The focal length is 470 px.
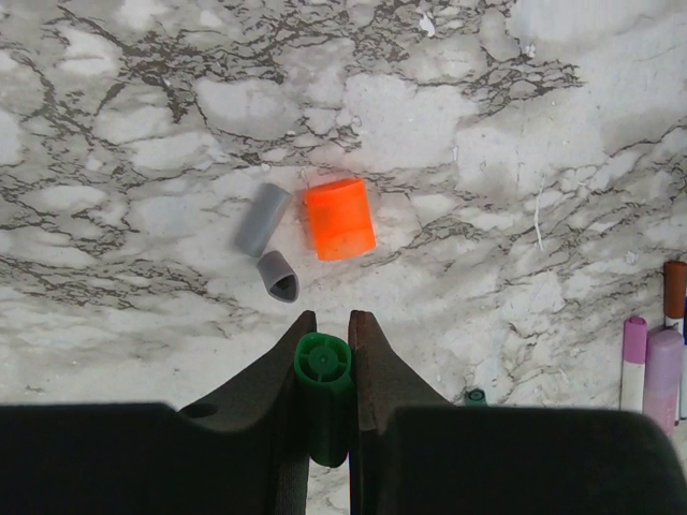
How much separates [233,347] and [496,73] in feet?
0.575

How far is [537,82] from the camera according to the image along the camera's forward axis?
222 millimetres

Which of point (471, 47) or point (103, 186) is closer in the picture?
point (103, 186)

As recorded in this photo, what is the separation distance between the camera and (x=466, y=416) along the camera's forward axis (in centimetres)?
3.3

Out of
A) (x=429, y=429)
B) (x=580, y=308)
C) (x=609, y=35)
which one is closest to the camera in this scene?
(x=429, y=429)

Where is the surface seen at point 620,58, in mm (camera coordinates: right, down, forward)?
(142, -102, 233)

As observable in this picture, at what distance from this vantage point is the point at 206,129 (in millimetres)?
182

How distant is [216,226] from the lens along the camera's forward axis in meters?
0.195

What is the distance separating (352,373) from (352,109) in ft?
0.435

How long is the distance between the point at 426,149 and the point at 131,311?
147 mm

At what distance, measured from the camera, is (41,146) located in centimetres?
16.7

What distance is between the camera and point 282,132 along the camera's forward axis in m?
0.192

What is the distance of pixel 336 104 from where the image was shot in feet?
0.640

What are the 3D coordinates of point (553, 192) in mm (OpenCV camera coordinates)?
(113, -35, 246)

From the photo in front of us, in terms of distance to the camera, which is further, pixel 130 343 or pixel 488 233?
pixel 488 233

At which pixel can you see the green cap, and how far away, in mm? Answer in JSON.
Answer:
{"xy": [324, 367], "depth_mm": 97}

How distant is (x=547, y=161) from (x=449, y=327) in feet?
0.333

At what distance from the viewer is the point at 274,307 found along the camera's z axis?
21.5cm
